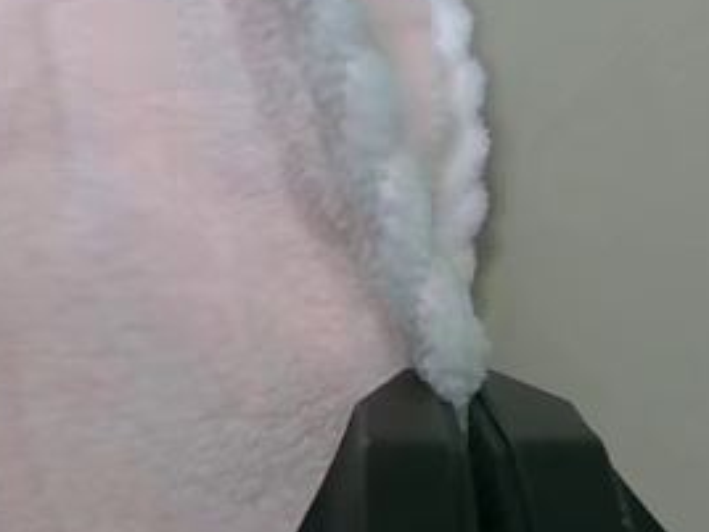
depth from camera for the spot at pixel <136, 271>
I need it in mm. It's 106 mm away.
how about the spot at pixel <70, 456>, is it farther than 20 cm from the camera no
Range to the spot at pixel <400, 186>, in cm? The spot at pixel <400, 186> sits about 10.1 cm away.
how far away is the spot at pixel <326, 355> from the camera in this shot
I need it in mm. Somewhere near 100 mm.
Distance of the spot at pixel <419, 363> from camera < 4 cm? no
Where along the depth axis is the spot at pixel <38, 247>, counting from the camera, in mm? 108 mm from the camera.
